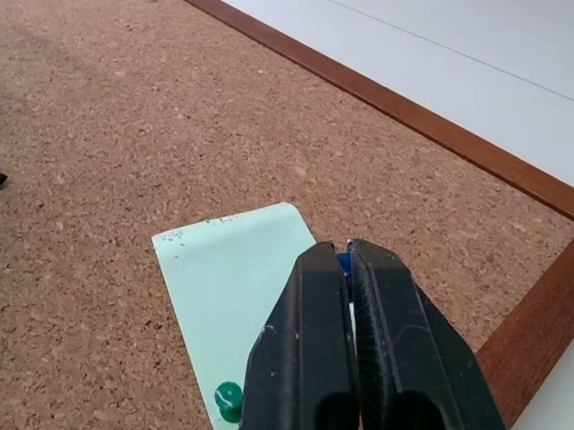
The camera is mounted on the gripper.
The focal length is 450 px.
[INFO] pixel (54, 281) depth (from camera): 14.6 cm
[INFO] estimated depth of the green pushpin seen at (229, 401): 11.1 cm
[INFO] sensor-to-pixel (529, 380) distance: 12.6 cm
